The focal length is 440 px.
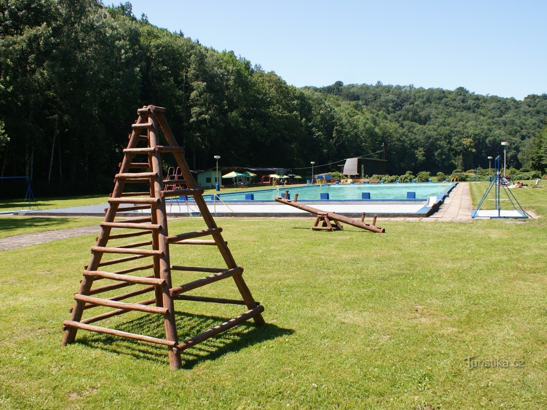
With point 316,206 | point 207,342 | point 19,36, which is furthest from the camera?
point 19,36

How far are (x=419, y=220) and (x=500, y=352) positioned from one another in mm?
9983

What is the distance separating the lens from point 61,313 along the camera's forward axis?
5.08 meters

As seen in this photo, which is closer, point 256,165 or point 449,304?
point 449,304

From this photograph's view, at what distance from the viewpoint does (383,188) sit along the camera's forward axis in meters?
45.7

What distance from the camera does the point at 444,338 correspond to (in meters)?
4.07

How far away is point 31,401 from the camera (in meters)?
3.10

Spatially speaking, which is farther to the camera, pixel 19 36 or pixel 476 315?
pixel 19 36

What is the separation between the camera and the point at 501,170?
212 ft

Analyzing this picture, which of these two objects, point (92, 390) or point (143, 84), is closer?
point (92, 390)

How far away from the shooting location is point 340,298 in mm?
5414

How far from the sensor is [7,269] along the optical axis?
24.8 ft

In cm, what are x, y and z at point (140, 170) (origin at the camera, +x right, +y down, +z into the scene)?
(-696, -179, 2308)

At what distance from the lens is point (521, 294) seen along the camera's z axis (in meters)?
5.39

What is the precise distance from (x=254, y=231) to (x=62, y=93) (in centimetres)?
2827

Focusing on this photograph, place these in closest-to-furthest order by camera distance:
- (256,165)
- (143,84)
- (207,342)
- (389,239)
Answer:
(207,342) → (389,239) → (143,84) → (256,165)

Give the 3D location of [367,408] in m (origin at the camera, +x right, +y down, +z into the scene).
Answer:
(0.62, 1.35, 2.94)

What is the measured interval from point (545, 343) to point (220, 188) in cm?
4123

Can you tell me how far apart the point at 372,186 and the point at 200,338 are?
152ft

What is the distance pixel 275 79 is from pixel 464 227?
60.1 meters

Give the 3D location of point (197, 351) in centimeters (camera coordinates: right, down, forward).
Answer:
(-68, 132, 400)

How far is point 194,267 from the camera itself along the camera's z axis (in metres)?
4.72

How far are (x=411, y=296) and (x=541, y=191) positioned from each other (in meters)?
24.5
